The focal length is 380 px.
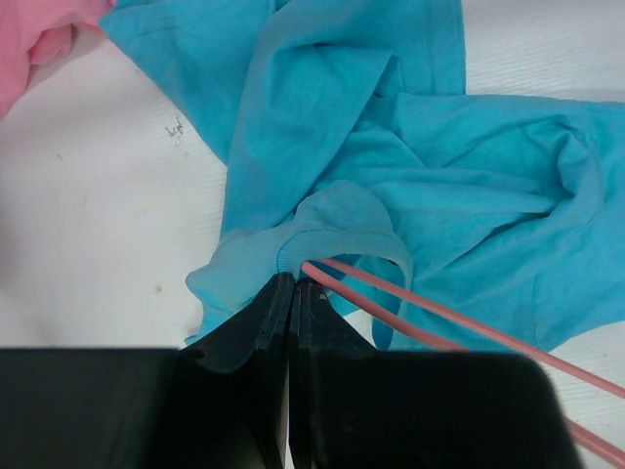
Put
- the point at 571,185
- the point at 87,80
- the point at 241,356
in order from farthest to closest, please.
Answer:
1. the point at 87,80
2. the point at 571,185
3. the point at 241,356

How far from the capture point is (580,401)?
1.064 ft

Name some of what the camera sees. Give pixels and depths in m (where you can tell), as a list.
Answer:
- t-shirt [391, 147]: 0.268 m
- hanger [451, 314]
- pink garment [39, 40]: 0.269 m

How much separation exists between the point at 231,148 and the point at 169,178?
70 millimetres

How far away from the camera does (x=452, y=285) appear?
11.74 inches

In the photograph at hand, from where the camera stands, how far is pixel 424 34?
26.3cm

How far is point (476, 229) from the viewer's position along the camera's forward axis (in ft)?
0.912

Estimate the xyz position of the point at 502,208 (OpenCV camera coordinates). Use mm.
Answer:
(136, -22, 266)

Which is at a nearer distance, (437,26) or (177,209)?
(437,26)

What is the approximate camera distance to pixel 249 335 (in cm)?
8.5

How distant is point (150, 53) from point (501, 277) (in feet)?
1.000

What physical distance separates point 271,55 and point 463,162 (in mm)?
156

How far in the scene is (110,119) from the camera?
302mm

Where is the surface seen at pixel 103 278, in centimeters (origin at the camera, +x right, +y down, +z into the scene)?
(-18.4, 3.4, 33.8)

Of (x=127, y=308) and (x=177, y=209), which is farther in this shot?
(x=127, y=308)

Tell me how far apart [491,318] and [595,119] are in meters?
0.161

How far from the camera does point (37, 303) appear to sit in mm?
351

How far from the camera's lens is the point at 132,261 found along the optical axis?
1.087 ft
